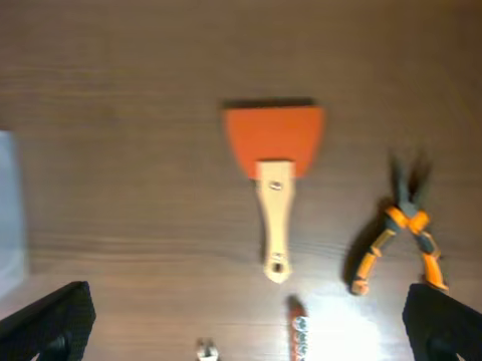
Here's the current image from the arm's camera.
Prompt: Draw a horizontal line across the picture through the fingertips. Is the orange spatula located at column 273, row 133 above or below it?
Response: above

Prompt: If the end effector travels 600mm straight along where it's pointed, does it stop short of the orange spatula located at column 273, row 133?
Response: no

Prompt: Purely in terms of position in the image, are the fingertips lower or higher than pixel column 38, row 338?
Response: higher

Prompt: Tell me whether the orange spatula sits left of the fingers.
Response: no

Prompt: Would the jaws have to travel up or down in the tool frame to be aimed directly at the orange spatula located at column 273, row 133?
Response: down

